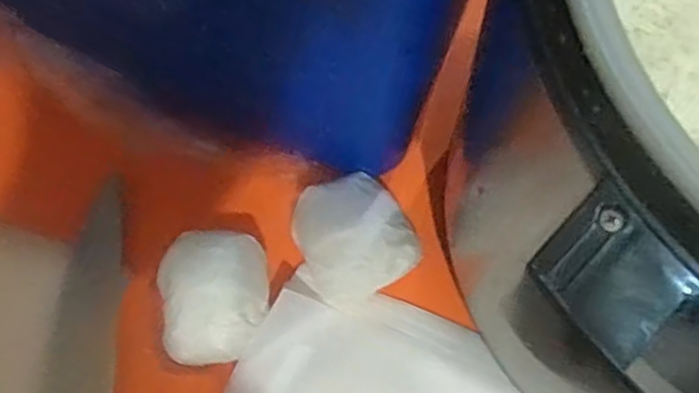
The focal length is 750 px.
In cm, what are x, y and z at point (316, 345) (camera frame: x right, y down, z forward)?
(-2.3, 10.3, 51.7)

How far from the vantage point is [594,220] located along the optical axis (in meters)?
0.238

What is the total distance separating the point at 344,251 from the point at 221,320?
95 mm

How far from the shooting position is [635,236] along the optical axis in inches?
9.21

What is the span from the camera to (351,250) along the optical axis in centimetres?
51.4

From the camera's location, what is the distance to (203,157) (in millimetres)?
569

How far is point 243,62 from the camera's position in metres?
0.551

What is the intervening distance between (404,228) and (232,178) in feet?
0.457

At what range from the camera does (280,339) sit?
51.3 centimetres

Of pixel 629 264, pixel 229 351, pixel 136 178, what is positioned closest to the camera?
pixel 629 264

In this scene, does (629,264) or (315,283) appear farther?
(315,283)

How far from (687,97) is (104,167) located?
1.325 ft

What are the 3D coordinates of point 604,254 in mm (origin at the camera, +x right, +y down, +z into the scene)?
(79, 18, 233)

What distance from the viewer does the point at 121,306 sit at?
0.549 m

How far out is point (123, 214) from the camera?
0.565 metres

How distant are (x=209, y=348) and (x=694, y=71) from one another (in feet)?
1.153

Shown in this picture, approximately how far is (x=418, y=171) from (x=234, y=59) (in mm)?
166

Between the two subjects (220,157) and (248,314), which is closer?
(248,314)

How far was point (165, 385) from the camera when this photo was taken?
51.9 centimetres

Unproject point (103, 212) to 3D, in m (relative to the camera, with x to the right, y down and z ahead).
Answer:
(-0.185, 0.012, 0.565)

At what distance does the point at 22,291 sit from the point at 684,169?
1.536 feet

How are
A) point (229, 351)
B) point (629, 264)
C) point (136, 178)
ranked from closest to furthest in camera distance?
1. point (629, 264)
2. point (229, 351)
3. point (136, 178)
